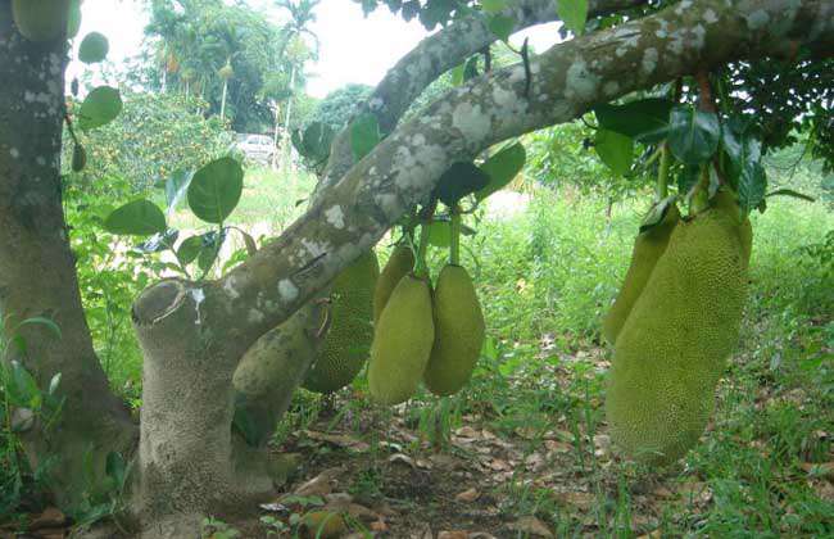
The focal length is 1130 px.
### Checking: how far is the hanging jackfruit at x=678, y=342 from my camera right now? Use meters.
2.11

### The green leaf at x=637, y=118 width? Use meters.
0.08

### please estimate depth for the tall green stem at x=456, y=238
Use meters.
2.50

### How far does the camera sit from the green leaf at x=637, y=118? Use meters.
2.26

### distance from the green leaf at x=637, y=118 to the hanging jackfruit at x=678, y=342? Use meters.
0.46

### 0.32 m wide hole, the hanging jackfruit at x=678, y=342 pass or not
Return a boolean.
True

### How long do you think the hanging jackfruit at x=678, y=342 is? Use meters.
0.49

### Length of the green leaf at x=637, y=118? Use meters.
0.14

